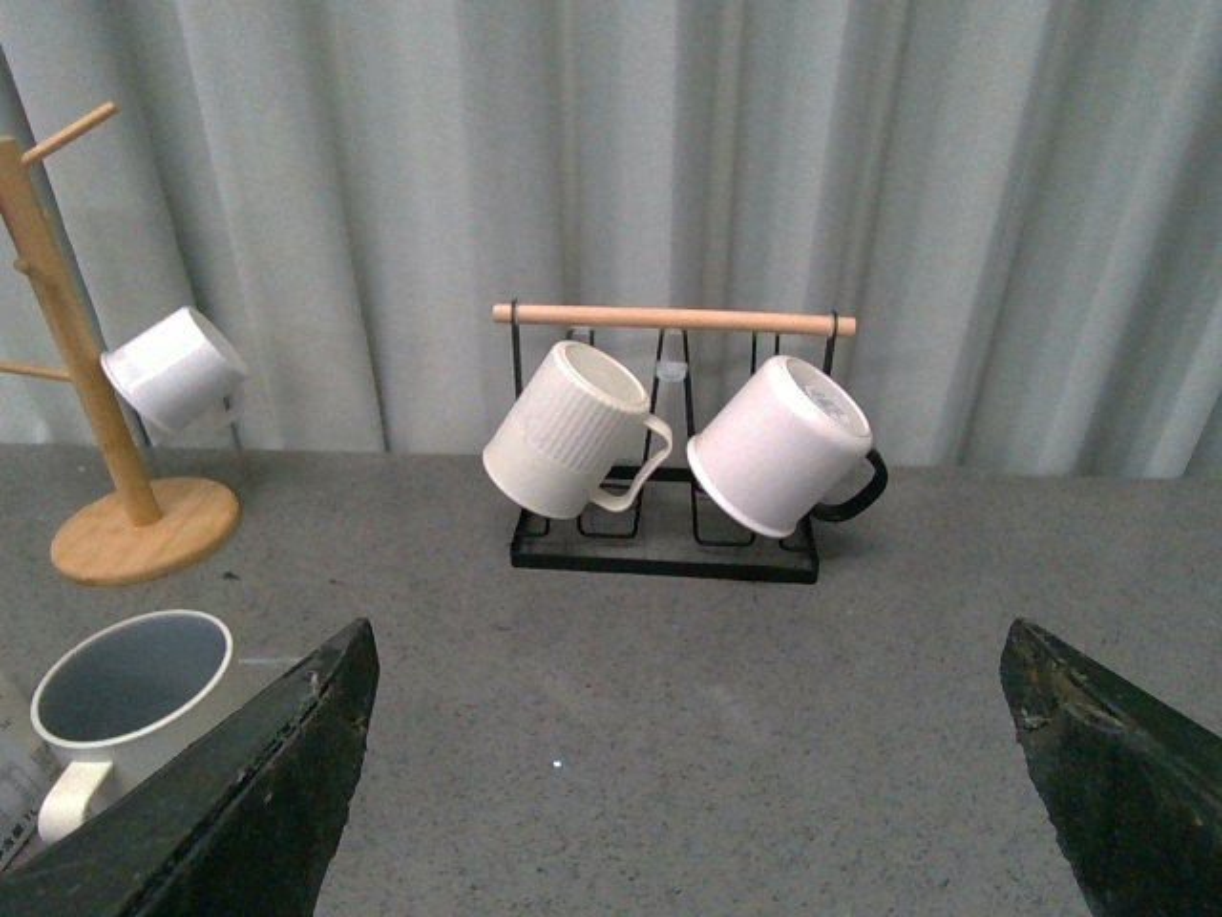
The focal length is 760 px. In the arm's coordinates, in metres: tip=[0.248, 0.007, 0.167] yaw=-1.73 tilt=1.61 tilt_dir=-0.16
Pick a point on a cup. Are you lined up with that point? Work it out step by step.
Cup: pixel (579, 415)
Spot straight below the gripper: below the picture
Offset right in the picture ≈ -0.032 m
Offset up in the picture ≈ 0.359 m
Picture right, in the arm's axes = (cos(yaw), sin(yaw)) = (cos(-1.73), sin(-1.73)) = (-0.159, -0.987)
Picture up, in the arm's axes = (-sin(yaw), cos(yaw)) = (0.987, -0.159)
Move = offset right × picture right + offset up × picture up = -0.032 × (-0.159, -0.987) + 0.359 × (0.987, -0.159) = (0.359, -0.025) m
Goal = tip + move = (0.248, 0.007) + (0.359, -0.025) = (0.607, -0.018) m
Distance to move = √(0.359² + (-0.025)²) = 0.360 m
Lined up (within 0.02 m)? 0.360 ≥ 0.02, so no
